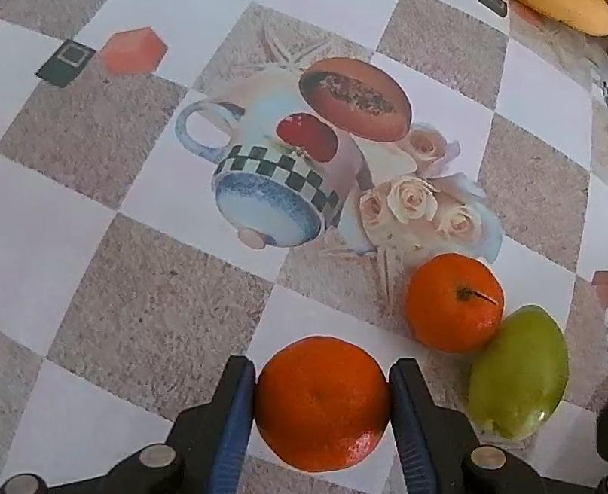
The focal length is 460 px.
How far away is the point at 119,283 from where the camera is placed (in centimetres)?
15.9

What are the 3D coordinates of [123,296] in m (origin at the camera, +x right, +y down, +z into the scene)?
(-0.065, 0.018, 0.158)

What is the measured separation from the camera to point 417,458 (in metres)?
0.085

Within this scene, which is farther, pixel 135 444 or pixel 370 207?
pixel 370 207

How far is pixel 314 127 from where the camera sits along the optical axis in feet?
0.632

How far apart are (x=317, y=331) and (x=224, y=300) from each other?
36mm

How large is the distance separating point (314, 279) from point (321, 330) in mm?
19

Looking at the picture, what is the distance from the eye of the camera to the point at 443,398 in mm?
171

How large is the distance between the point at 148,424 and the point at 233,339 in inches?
1.72

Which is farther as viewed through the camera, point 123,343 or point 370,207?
point 370,207

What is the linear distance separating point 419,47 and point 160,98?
0.130 m

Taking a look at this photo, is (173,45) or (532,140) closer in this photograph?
(173,45)

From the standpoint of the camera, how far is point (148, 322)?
0.516 ft

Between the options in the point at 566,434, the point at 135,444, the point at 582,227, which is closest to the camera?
the point at 135,444

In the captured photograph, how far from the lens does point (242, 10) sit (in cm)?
20.2

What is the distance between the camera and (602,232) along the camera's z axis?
0.209 meters

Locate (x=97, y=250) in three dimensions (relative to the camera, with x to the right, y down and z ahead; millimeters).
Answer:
(-77, 1, 161)

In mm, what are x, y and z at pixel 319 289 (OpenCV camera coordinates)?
(6, 16, 174)

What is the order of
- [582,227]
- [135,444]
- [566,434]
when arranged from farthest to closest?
[582,227] → [566,434] → [135,444]

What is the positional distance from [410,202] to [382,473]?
11.0 cm

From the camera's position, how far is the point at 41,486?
65mm

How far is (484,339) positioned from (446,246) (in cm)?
4.7

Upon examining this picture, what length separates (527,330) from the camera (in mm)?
155
